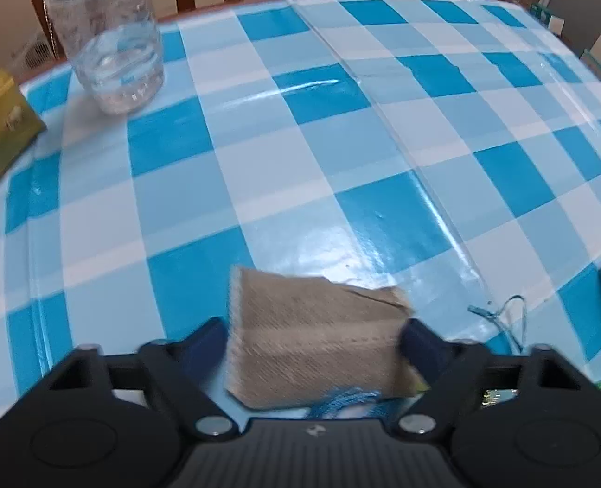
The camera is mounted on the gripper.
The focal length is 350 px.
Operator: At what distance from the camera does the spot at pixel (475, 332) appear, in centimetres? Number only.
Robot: 16.7
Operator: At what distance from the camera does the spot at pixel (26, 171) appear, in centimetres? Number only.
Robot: 19.8
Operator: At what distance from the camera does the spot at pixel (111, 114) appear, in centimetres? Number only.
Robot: 22.0
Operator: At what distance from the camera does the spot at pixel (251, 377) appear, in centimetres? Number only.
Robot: 14.6
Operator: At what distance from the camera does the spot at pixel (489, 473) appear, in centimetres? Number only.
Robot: 4.2
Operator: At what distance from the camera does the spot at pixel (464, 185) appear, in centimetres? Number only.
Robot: 20.7
